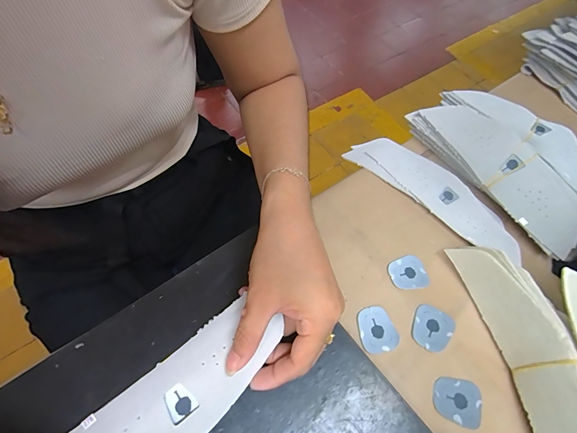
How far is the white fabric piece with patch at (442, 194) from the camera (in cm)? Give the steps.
Edge pixels: (351, 146), (521, 262)
Physical size: about 23.2 cm
Size in the image = sqrt((521 - 351)^2 + (262 - 146)^2) = 206 px
Focal length: about 310 px
Depth = focal length * physical size / size in the image = 310 * 23.2 / 206 = 34.9 cm
